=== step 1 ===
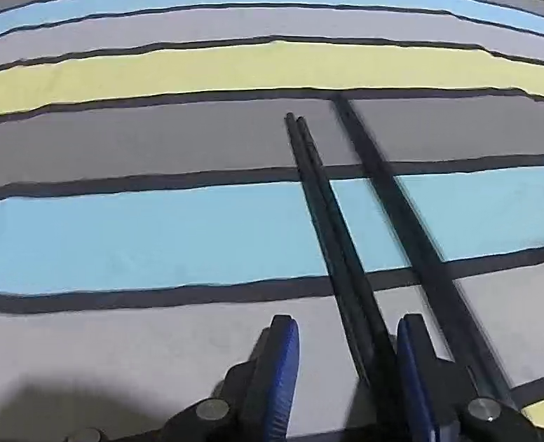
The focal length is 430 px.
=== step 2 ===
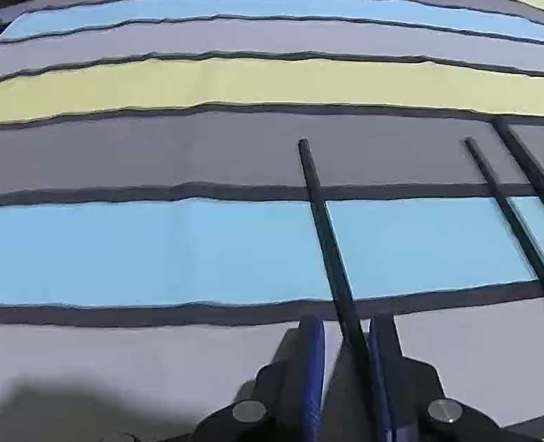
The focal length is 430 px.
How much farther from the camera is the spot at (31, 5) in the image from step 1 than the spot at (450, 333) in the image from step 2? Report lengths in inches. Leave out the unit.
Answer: 5.7
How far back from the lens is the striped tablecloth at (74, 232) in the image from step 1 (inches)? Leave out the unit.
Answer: 5.9
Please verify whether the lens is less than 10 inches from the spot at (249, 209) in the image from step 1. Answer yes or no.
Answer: yes
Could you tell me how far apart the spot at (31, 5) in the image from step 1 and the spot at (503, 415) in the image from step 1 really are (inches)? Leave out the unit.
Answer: 14.9
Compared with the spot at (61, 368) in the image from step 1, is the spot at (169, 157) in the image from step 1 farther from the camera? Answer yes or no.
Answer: yes
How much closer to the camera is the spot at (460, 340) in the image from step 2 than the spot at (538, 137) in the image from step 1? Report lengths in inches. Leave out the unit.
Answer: 2.5
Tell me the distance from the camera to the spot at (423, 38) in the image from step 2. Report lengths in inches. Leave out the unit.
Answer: 10.0
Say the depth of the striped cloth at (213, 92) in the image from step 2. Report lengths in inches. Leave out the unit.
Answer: 8.1
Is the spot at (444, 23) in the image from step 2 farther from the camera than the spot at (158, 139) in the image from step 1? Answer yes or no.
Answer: yes
